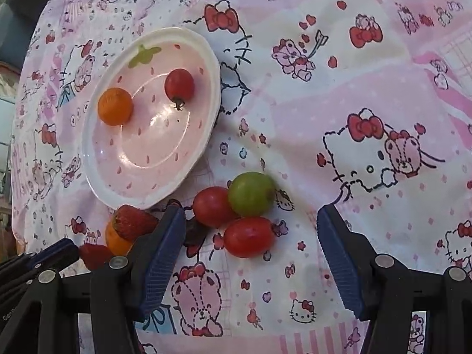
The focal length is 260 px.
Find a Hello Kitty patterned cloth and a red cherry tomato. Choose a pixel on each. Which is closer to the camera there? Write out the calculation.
Hello Kitty patterned cloth: at (411, 73), depth ≈ 15.5 cm
Red cherry tomato: at (178, 86), depth ≈ 23.5 cm
Compare the depths: 15.5 < 23.5
Answer: Hello Kitty patterned cloth
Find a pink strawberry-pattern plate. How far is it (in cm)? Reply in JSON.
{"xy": [121, 175], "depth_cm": 26.3}
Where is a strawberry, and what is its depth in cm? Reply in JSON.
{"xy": [134, 221], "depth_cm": 19.2}
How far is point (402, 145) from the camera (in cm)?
14.4
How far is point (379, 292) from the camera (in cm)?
6.3
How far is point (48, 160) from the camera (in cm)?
32.6
